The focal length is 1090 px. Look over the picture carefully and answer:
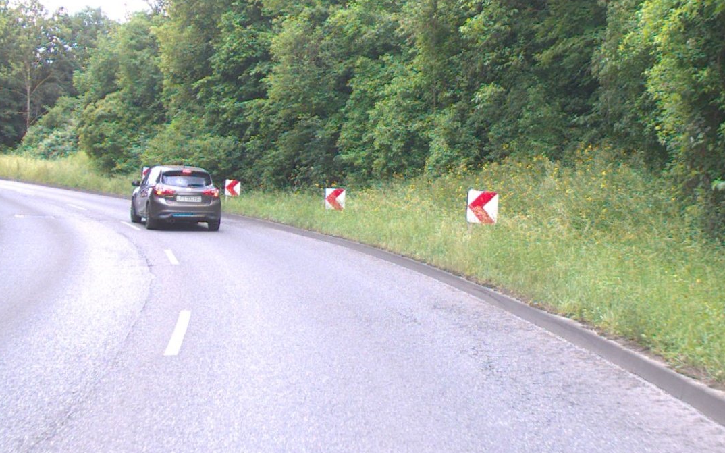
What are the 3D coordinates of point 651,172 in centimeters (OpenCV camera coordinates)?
(444, -79, 1656)

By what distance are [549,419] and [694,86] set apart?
312 inches

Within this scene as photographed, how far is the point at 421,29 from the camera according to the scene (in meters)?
27.3

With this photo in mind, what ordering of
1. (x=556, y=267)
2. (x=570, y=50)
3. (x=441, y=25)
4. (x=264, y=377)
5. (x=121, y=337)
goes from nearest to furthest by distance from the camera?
(x=264, y=377) < (x=121, y=337) < (x=556, y=267) < (x=570, y=50) < (x=441, y=25)

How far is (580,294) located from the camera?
37.2 feet

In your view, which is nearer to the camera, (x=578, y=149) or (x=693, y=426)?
(x=693, y=426)

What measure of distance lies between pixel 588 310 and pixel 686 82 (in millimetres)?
4641

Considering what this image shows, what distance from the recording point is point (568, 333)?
10580mm

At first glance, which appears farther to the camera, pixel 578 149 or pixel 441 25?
pixel 441 25

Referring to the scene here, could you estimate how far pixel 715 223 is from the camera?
14.6 metres

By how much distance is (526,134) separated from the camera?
22827 mm

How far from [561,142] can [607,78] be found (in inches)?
172

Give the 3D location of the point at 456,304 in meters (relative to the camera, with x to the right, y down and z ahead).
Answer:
(1.15, 0.91, 13.27)

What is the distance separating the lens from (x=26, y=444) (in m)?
6.44

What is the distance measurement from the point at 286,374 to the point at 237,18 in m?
34.1

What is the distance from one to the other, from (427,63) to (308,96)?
22.6ft

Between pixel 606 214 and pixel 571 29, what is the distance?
654 centimetres

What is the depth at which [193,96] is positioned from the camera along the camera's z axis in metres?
48.4

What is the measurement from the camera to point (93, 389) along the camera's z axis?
8002 millimetres

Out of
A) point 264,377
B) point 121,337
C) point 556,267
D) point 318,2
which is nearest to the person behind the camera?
point 264,377

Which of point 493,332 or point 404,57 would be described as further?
point 404,57

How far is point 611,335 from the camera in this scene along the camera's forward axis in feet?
31.8

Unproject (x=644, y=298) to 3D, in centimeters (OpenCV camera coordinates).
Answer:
(241, 59, 923)
